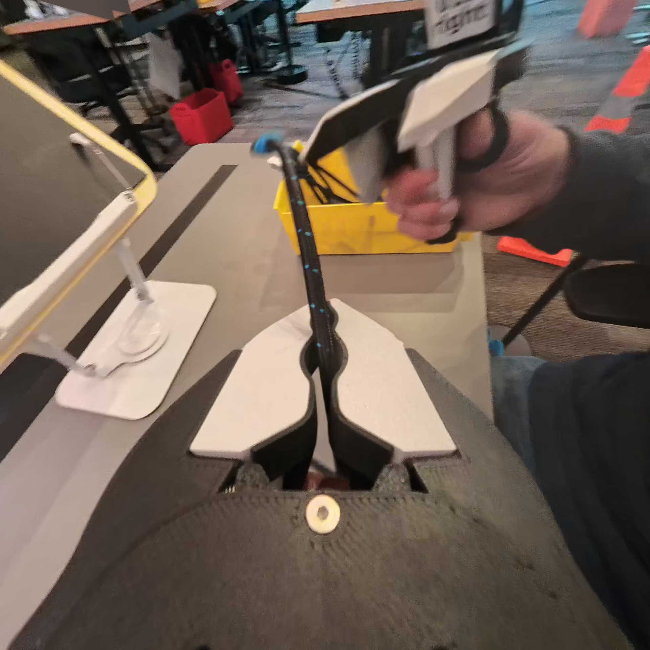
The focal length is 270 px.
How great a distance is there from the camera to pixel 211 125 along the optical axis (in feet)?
7.734

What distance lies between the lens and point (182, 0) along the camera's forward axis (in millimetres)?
2009

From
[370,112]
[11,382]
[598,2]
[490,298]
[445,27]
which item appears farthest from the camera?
[598,2]

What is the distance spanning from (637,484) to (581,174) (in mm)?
254

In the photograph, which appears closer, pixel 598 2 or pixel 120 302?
pixel 120 302

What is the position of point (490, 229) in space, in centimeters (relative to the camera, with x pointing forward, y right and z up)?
(24.2, 14.7, 8.5)

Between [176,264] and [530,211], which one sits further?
[176,264]

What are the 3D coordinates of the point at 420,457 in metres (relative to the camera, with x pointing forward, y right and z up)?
(0.062, 0.022, -0.030)

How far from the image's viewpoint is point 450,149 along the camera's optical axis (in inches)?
5.38

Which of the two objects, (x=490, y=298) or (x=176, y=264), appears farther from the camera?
(x=490, y=298)

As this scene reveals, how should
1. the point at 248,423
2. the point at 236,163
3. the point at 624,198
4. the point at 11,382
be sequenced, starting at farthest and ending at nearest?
the point at 236,163 → the point at 11,382 → the point at 624,198 → the point at 248,423

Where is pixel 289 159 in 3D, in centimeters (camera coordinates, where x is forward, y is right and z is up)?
(11.2, -1.5, 6.8)

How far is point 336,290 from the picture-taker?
0.434 m

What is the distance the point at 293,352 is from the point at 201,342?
36.1 cm

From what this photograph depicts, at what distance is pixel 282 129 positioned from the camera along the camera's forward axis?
2.439m

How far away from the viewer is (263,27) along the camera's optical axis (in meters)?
3.572

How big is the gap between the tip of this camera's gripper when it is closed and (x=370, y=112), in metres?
0.116

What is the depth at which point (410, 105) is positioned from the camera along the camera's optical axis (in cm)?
10.9

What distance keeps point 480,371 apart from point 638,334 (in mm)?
1235

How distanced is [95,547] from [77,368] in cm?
41.1

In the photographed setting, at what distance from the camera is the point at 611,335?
3.475 ft

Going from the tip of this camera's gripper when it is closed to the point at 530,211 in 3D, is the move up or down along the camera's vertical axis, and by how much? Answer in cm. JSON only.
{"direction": "up", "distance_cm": 8.6}

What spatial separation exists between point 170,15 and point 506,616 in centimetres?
300.9

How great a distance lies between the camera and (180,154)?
240.7 cm

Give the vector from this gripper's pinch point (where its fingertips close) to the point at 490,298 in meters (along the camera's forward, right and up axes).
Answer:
(1.070, 0.735, 0.106)

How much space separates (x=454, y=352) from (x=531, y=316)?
0.712m

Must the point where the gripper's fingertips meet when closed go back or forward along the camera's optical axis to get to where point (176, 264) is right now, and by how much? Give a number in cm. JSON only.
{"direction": "forward", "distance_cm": 37.3}
